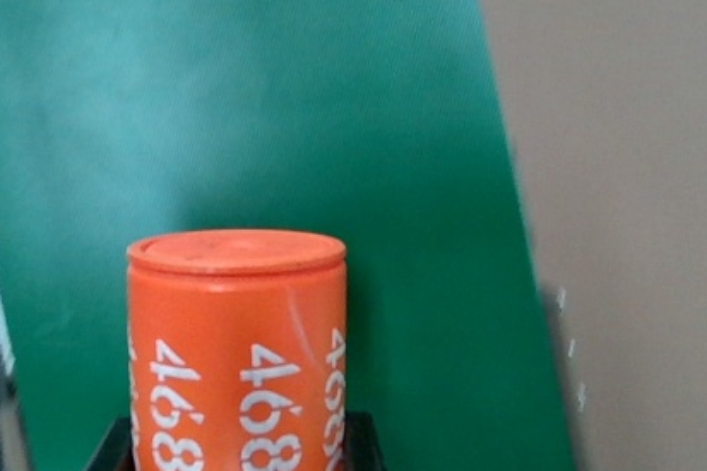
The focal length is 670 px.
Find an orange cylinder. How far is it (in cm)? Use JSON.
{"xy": [238, 327], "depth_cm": 11.7}
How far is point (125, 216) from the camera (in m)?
0.184
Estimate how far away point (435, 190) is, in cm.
18.4
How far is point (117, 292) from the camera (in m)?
0.185
